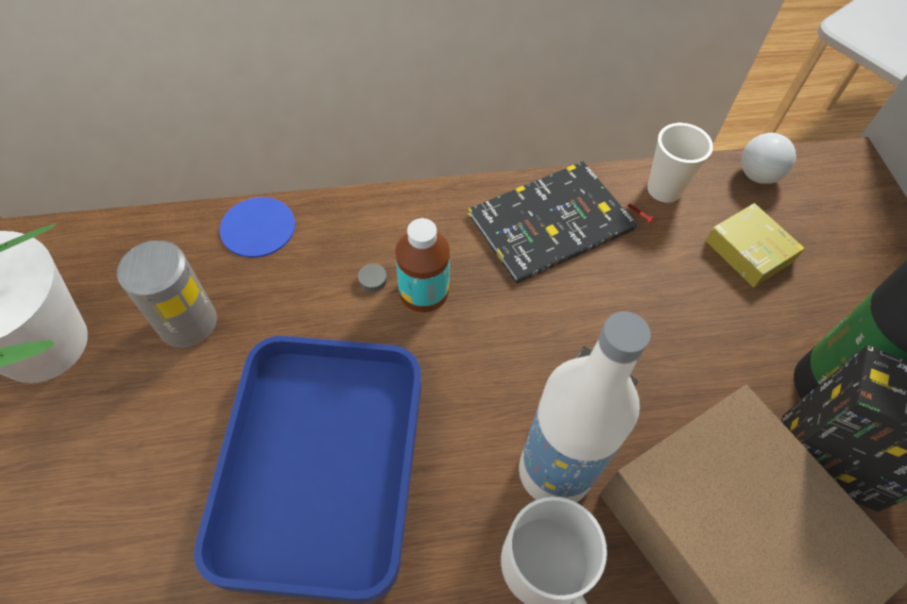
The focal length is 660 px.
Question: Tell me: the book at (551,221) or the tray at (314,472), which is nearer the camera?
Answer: The tray

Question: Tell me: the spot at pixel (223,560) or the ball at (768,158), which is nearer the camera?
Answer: The spot at pixel (223,560)

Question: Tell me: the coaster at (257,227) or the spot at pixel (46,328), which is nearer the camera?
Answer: The spot at pixel (46,328)

